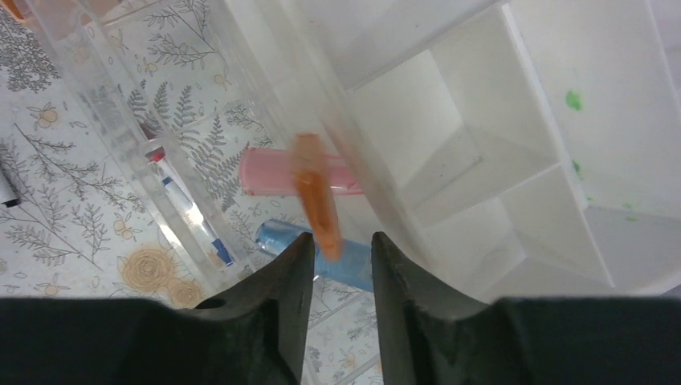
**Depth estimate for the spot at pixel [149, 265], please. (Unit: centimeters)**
~32.0 centimeters.

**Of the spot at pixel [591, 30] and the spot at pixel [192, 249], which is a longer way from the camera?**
The spot at pixel [192, 249].

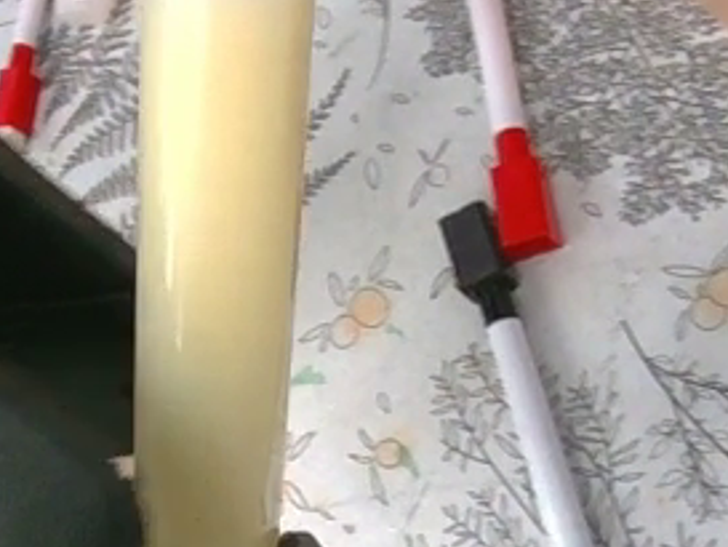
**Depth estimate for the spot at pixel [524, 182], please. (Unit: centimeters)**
~31.1 centimeters.

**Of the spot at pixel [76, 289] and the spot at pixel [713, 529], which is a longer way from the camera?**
The spot at pixel [713, 529].

